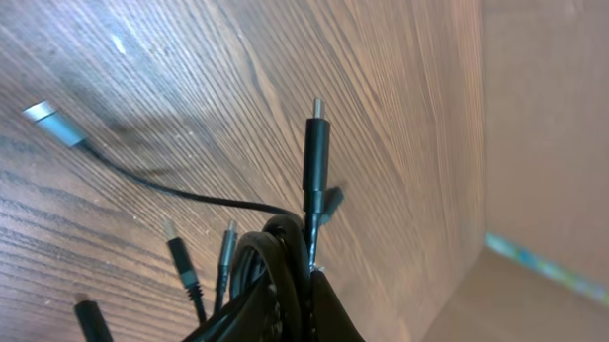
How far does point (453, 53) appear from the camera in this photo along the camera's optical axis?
0.48 meters

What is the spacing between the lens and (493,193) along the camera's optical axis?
2.596 feet

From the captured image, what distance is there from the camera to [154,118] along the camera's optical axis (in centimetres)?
23.7

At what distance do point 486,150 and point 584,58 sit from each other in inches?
10.78

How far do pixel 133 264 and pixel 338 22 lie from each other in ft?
0.96

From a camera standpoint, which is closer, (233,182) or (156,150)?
(156,150)

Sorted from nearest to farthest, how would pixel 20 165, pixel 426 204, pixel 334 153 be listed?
pixel 20 165
pixel 334 153
pixel 426 204

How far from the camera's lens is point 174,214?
0.899ft

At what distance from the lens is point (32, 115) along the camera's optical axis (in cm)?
19.1

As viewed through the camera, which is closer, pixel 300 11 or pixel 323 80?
pixel 300 11

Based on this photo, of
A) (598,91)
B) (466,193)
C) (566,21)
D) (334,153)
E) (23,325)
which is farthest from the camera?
(466,193)

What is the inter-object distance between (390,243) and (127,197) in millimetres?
438

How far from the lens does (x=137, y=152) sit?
237 millimetres

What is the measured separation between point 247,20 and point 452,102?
0.40 metres

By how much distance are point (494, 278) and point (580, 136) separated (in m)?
0.54

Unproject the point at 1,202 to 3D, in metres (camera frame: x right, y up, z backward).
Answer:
(-0.187, -0.019, -0.195)

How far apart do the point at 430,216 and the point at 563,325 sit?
512 mm

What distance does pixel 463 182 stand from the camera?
0.68 m

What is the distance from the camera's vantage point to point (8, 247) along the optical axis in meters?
0.20

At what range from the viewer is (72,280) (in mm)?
238

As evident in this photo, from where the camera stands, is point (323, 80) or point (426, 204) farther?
point (426, 204)

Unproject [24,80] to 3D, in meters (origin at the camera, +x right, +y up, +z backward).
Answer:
(-0.162, 0.052, -0.183)

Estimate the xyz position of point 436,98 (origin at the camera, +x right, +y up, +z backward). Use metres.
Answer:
(0.202, 0.111, -0.493)
